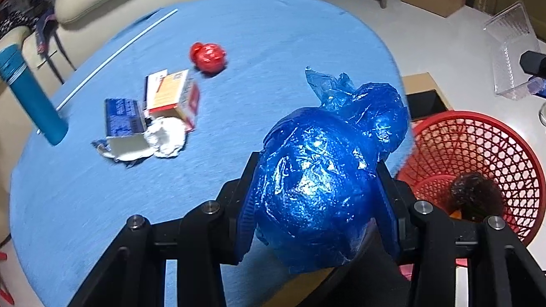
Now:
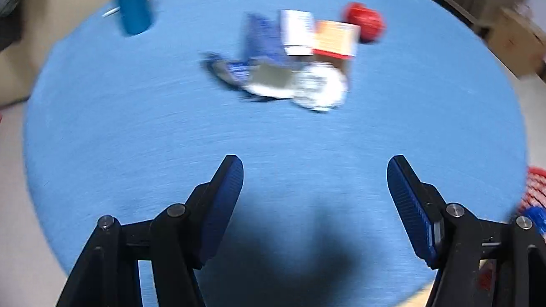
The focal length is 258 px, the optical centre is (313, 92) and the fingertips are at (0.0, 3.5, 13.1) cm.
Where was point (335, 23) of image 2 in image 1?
[175, 74]
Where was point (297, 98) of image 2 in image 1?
[156, 152]
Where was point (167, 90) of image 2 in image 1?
[85, 178]
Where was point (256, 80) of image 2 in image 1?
[122, 151]
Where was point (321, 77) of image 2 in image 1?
[157, 131]
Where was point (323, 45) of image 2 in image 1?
[158, 102]
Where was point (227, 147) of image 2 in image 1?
[122, 206]
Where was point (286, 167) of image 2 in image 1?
[157, 209]
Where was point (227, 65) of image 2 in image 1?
[104, 146]
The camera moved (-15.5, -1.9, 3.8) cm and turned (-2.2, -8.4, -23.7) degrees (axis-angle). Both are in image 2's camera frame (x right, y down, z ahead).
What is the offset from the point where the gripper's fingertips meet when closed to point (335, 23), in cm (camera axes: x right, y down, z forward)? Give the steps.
Match in image 1: (175, 74)
Lens distortion: too large to triangulate
Depth by eye ≈ 32.6 cm
Right of the camera ≈ 3.0 cm
Down from the camera ≈ -9.1 cm
From the fingertips = (right, down, depth) − fingertips = (3.0, -9.1, 32.6) − (0.0, 3.5, 13.1) = (3.0, -12.6, 19.5) cm
Is that point where the fingertips would close? no
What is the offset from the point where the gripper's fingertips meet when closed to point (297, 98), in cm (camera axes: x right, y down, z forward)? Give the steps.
Match in image 1: (156, 152)
Lens distortion: too large to triangulate
Depth by eye ≈ 27.3 cm
Right of the camera = (x − centre x) × depth / focal length = (297 − 313) × 27.3 / 258 = -1.7 cm
Down from the camera = (y − centre y) × depth / focal length = (98 − 92) × 27.3 / 258 = 0.6 cm
From the fingertips = (right, down, depth) − fingertips = (-1.7, 0.6, 27.3) − (0.0, 3.5, 13.1) = (-1.7, -2.9, 14.2) cm
Is that point where the fingertips would close? no
